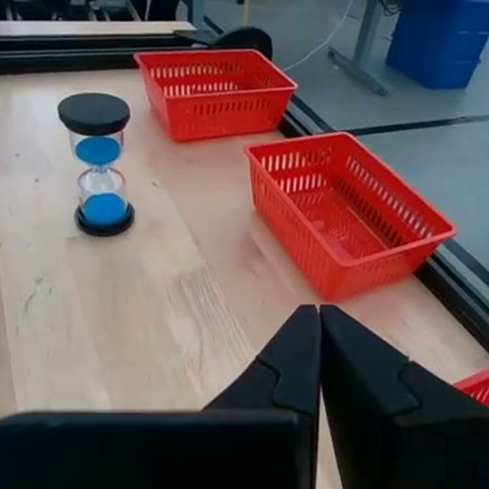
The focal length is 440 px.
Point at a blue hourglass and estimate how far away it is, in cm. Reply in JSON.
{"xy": [95, 113], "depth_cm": 29.4}
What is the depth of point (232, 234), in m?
0.370
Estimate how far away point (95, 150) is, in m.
0.302
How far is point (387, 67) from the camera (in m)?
3.009
